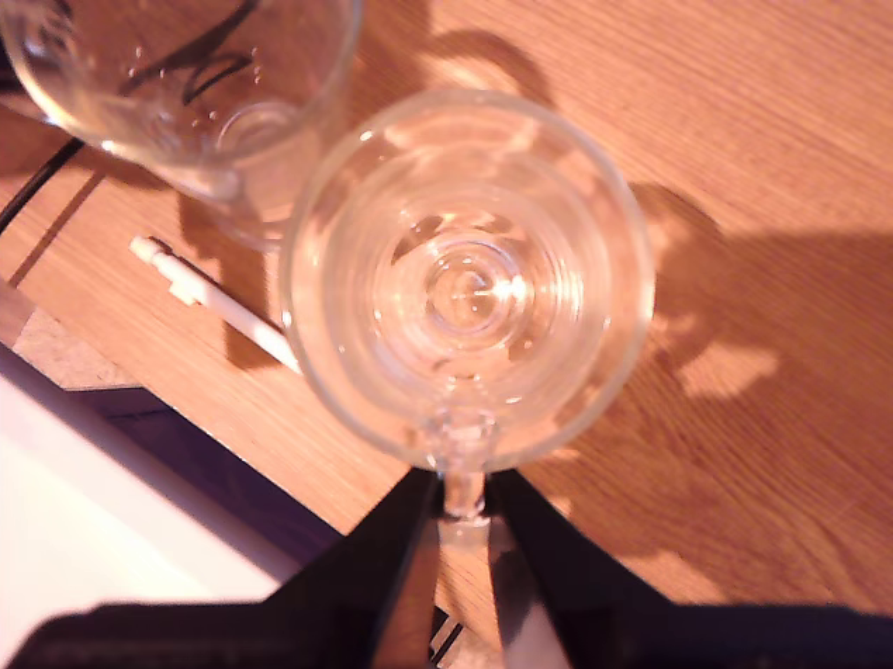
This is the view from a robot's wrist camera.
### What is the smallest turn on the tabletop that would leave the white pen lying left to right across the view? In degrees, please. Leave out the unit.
34

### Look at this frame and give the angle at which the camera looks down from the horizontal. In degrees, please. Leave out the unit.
82

